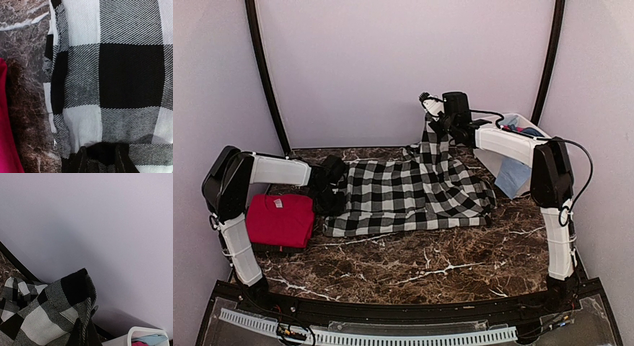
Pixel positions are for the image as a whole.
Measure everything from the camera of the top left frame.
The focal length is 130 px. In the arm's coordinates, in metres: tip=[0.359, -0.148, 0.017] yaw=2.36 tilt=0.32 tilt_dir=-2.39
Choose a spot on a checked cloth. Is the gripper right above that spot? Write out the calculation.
Checked cloth: at (132, 76)
Spot straight below the gripper: (101, 150)
Error right in the picture ≈ 0.021 m
Error up in the picture ≈ 0.057 m
Picture right, in the arm's axes = (cos(yaw), sin(yaw)) = (cos(2.36), sin(2.36)) = (-0.710, 0.704)
Picture up, in the arm's axes = (-sin(yaw), cos(yaw)) = (-0.704, -0.710)
Move = error right × picture right + error up × picture up = 0.021 × (-0.710, 0.704) + 0.057 × (-0.704, -0.710) = (-0.055, -0.026) m
Goal = tip + move = (0.359, -0.148) + (-0.055, -0.026) = (0.304, -0.174) m
Length of the move = √((-0.055)² + (-0.026)²) = 0.061 m
Lined up (within 0.02 m)? 0.061 ≥ 0.02, so no
